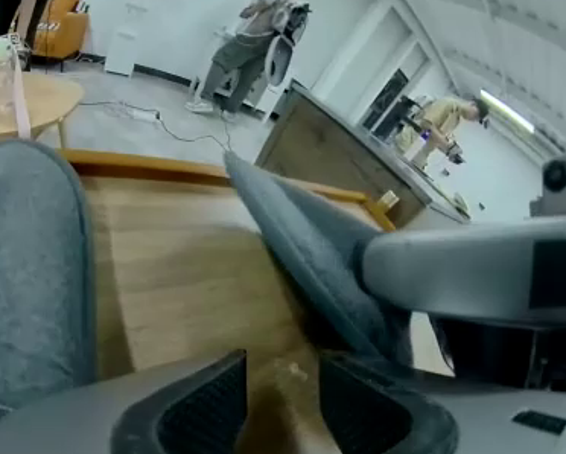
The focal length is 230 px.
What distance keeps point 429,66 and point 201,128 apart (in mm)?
4440

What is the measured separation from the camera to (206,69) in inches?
87.46

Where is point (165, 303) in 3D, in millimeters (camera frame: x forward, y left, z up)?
(115, 66, -42)

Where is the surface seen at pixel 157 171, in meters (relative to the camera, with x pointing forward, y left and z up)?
(0.160, 0.094, 0.043)

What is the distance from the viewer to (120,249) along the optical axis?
0.12m

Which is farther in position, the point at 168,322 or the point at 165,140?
the point at 165,140

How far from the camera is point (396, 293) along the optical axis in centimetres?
7.1

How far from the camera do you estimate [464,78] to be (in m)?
3.40

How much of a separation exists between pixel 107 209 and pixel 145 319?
0.08 m

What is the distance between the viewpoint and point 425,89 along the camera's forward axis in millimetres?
3894

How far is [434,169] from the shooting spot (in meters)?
4.73

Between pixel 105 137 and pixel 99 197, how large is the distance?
149.2 cm

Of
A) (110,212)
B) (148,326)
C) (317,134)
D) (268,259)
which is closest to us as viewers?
(148,326)

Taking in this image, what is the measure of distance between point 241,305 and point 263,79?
9.820 ft

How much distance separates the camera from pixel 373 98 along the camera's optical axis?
378.0 cm

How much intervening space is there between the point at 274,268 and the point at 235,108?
2.67 m

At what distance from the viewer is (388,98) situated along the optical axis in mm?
4062

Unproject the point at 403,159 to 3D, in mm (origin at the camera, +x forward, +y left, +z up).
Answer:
(905, -513, 293)

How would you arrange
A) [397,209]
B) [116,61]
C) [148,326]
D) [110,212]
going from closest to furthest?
[148,326], [110,212], [397,209], [116,61]

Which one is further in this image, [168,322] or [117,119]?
[117,119]

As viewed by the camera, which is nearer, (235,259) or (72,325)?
(72,325)

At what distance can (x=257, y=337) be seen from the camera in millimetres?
131

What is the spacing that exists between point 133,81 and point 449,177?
5833 millimetres
